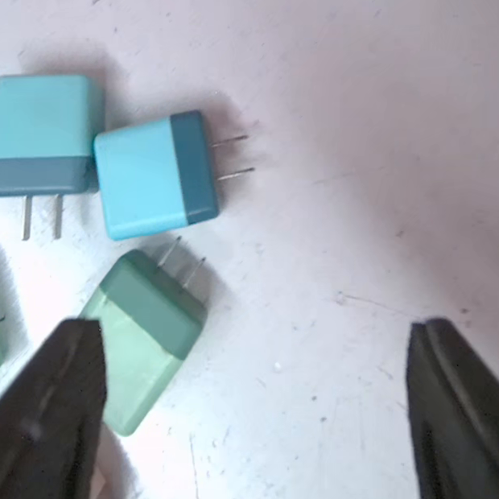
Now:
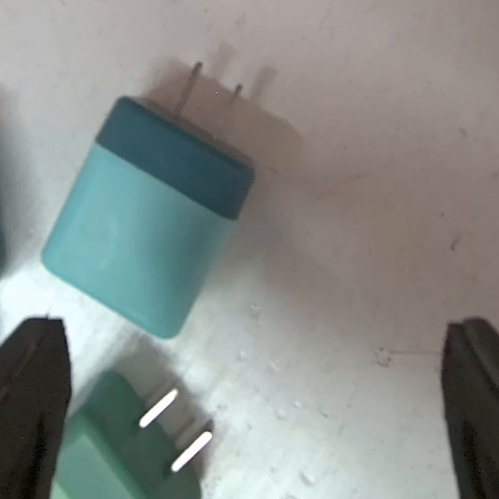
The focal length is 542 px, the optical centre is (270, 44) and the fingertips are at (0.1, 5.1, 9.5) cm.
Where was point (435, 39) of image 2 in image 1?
[409, 95]
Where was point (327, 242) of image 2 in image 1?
[315, 213]
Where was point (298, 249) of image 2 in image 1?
[295, 214]
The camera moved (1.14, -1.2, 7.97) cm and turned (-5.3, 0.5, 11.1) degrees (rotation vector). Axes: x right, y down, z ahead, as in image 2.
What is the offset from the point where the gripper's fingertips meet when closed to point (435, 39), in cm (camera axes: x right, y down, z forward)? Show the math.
Same point in image 1: (409, 95)
Lens distortion: small
With the camera's turn undone = (409, 95) rotated by (5.3, -0.5, -11.1) degrees = (406, 18)
Parallax in x = 406 − 435 = -29 px
Pixels from centre = 406 − 270 = 136 px
Depth = (focal length × move right − pixels from centre × move ahead) ÷ parallax = (542 × 1.14 − 136 × 7.97) ÷ (-29) = (617.88 − 1083.92) ÷ (-29) = -466.04 ÷ (-29) = 16.1 cm
Right of the camera = (x − centre x) × depth ÷ focal length = (435 − 270) × 16.1 ÷ 542 = 4.9 cm
Down from the camera = (y − centre y) × depth ÷ focal length = (39 − 44) × 16.1 ÷ 542 = -0.1 cm
From the fingertips = (right, down, depth) − fingertips = (4.9, -0.1, 16.1) − (0.1, 5.1, 9.5) = (4.8, -5.2, 6.6) cm
Between the fingers? no
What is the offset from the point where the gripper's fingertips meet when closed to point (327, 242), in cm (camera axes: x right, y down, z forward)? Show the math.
Same point in image 1: (315, 213)
Lens distortion: small
With the camera's turn undone = (315, 213) rotated by (5.3, -0.5, -11.1) degrees = (335, 149)
Parallax in y = 149 − 242 = -93 px
Pixels from centre = 149 − 44 = 105 px
Depth = (focal length × move down − pixels from centre × move ahead) ÷ parallax = (542 × (-1.2) − 105 × 7.97) ÷ (-93) = (-650.4 − 836.85) ÷ (-93) = -1487.25 ÷ (-93) = 16.0 cm
Right of the camera ≈ 1.7 cm
Down from the camera ≈ 5.5 cm
From the fingertips = (right, down, depth) − fingertips = (1.7, 5.5, 16.0) − (0.1, 5.1, 9.5) = (1.6, 0.4, 6.5) cm
Between the fingers? no
